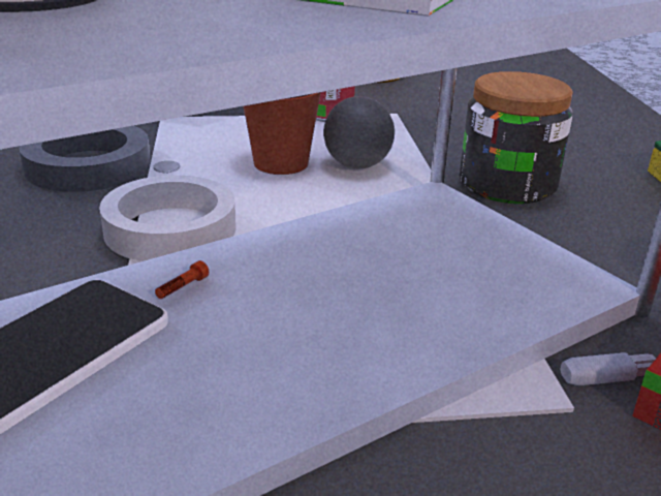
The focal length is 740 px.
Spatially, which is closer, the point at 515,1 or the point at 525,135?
the point at 515,1

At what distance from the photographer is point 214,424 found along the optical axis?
0.371 metres

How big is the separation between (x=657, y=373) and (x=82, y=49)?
1.063ft

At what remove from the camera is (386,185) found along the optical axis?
26.20 inches

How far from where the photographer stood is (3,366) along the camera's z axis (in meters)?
0.392

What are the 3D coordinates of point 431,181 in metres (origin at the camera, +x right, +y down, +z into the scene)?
(0.087, -0.058, 0.638)

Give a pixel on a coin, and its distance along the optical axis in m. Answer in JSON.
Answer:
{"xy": [166, 166], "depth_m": 0.683}

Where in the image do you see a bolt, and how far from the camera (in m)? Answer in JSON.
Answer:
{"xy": [184, 279], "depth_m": 0.472}

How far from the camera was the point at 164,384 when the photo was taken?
15.57 inches

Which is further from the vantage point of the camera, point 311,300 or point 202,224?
point 202,224

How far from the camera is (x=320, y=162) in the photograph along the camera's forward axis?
707 mm

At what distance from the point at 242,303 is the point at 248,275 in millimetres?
34

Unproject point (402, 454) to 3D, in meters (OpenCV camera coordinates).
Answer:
(0.037, 0.107, 0.382)

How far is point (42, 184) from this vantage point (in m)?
0.645

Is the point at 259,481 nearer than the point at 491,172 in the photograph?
Yes

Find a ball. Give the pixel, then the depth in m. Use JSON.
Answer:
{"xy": [358, 132], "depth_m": 0.653}

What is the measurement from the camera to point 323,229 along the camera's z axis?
1.819ft

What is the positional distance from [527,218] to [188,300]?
0.306 meters

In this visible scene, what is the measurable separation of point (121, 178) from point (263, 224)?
0.153 m

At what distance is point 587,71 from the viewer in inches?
40.19
